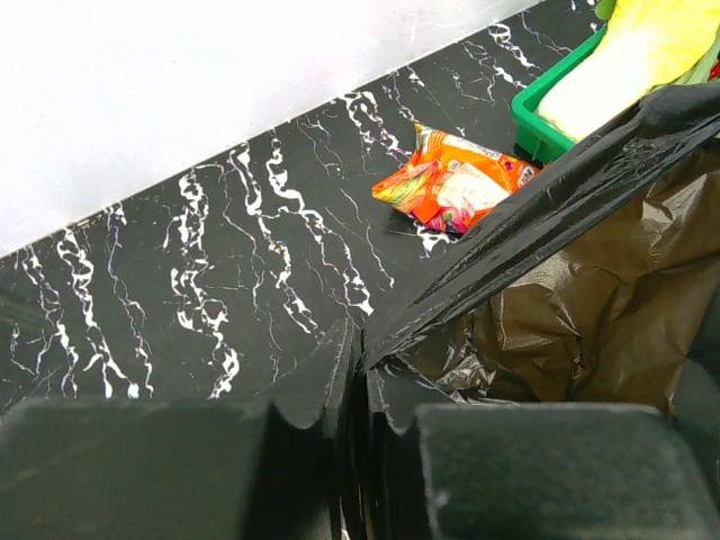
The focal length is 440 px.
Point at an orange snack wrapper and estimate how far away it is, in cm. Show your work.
Position in the image: (453, 180)
Edge pixels: (435, 230), (470, 142)
Size in pixels = sqrt((470 - 435)^2 + (230 - 142)^2) = 95 px
Real size ≈ 9.8 cm
Depth = focal length * real size / size in pixels = 440 * 9.8 / 95 = 45.4 cm
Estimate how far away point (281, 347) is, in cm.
44.9
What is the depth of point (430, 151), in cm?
46.8
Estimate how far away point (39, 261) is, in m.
0.53
